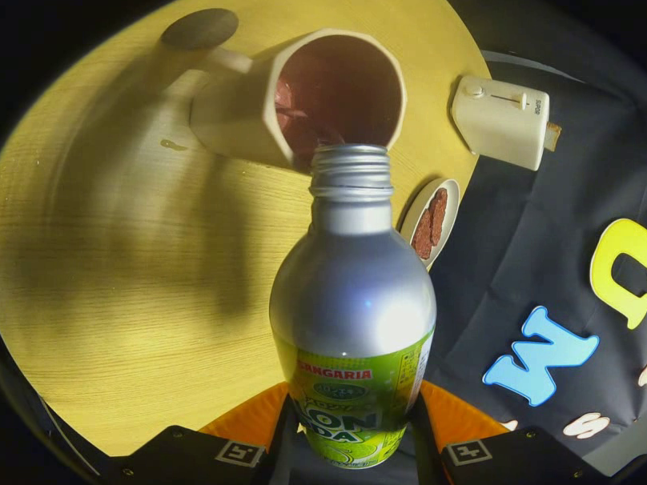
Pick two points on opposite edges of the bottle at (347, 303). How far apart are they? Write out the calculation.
True size ≈ 5.8 cm
Opposite edges: (273, 287), (435, 323)
Size in pixels = √((435 - 273)² + (323 - 287)²) = 166 px
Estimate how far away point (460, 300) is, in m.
0.737
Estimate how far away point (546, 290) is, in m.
0.616
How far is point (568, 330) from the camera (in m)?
0.581
